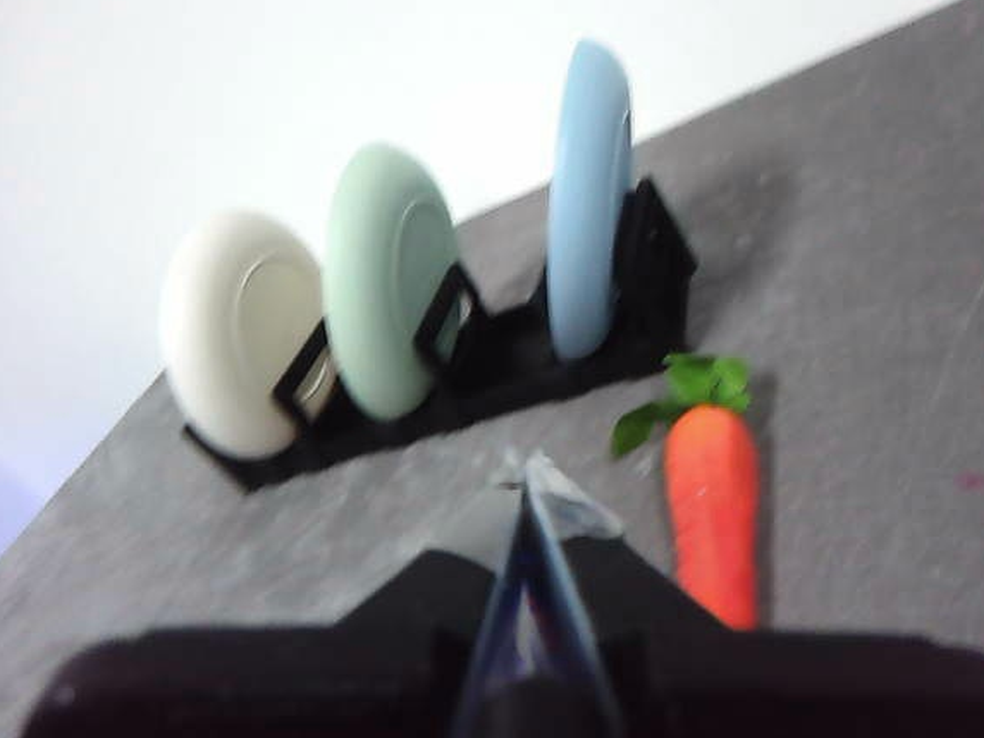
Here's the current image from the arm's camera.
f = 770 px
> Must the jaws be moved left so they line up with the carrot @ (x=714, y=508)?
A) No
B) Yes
A
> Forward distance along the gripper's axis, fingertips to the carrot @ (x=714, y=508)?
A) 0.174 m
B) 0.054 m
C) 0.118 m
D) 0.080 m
A
